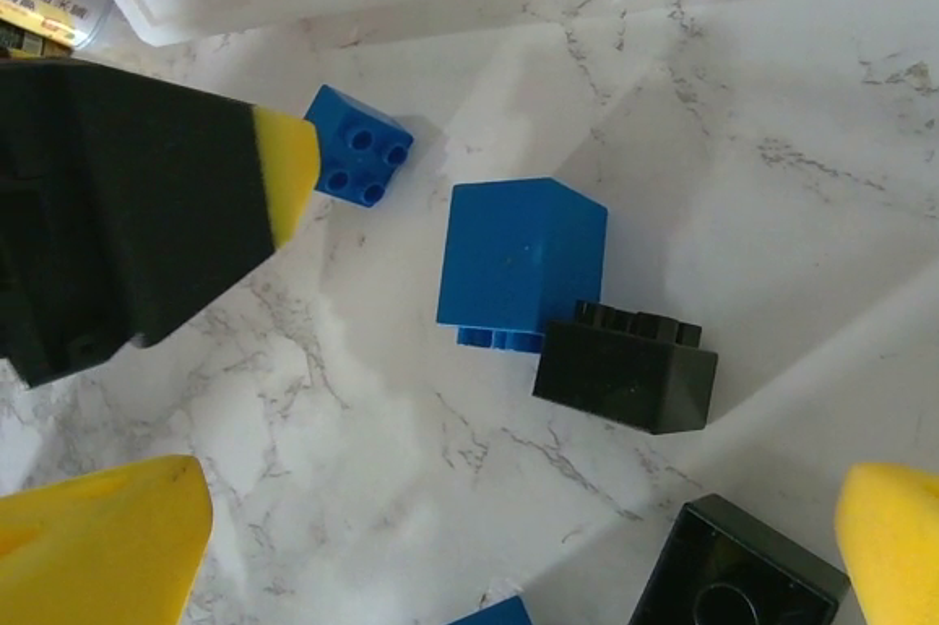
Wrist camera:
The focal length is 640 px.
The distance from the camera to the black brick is 14 cm.
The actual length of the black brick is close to 4 cm.
